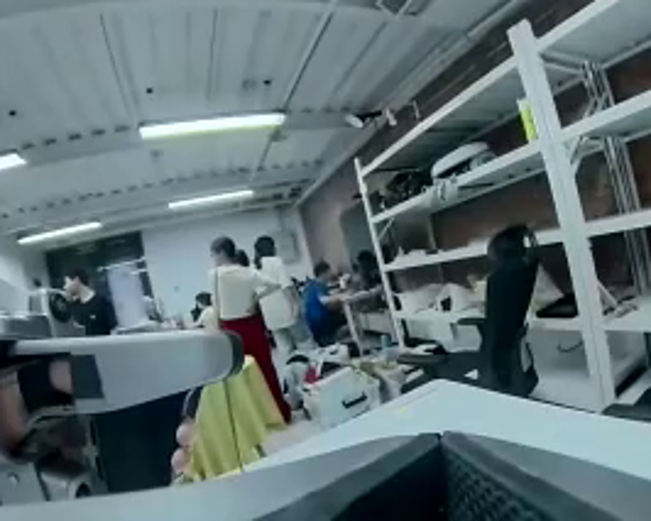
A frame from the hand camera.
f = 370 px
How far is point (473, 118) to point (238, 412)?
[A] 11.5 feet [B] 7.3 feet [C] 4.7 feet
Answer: B
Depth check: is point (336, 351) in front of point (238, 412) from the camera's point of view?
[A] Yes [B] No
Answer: B
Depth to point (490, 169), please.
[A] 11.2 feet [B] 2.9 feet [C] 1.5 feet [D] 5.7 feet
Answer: D
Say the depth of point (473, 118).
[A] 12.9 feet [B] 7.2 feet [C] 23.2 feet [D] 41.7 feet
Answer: B
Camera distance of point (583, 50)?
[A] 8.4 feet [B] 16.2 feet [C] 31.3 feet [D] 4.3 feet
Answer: D
